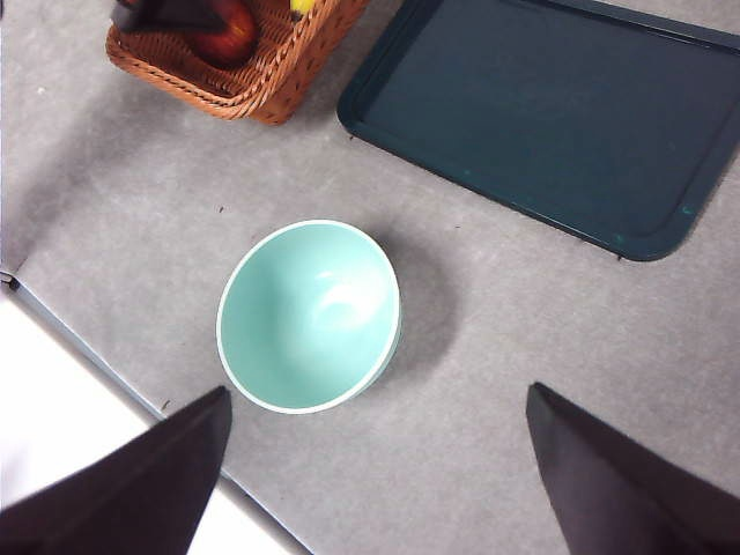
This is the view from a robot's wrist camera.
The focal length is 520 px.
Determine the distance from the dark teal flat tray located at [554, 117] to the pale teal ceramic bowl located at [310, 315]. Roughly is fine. 22 cm
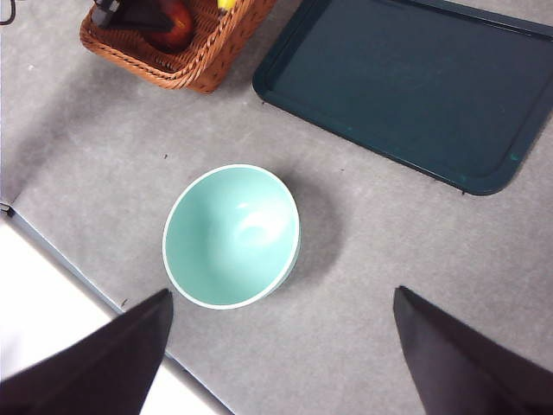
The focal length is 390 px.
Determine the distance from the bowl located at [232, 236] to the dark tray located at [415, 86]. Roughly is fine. 22 cm
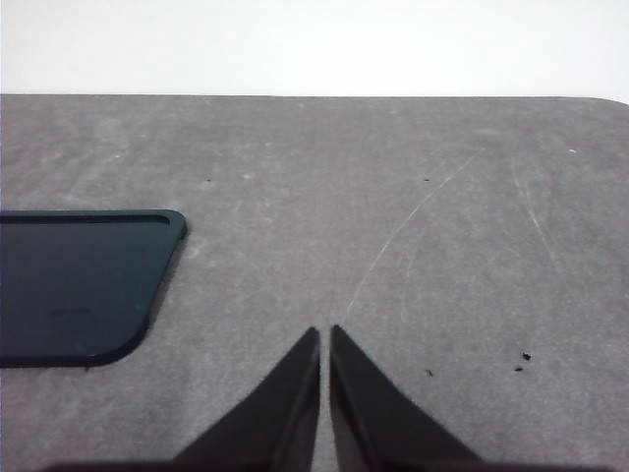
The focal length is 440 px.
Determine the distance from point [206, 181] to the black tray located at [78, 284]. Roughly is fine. 17 cm
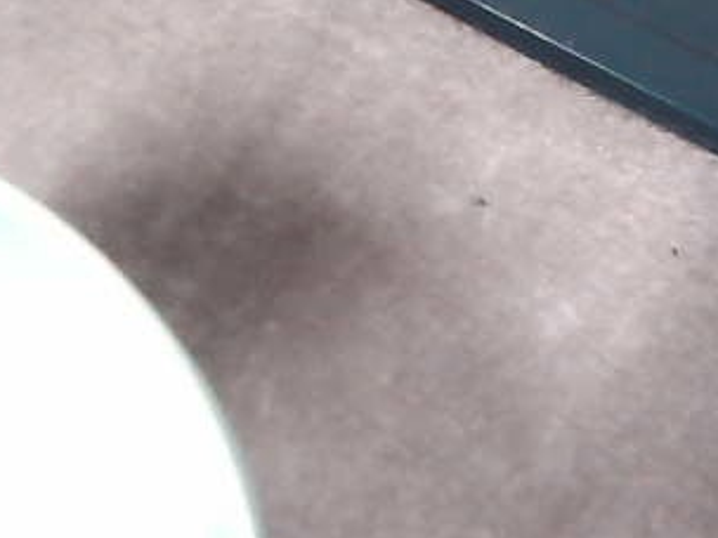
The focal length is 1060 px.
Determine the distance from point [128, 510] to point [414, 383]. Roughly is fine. 6 cm
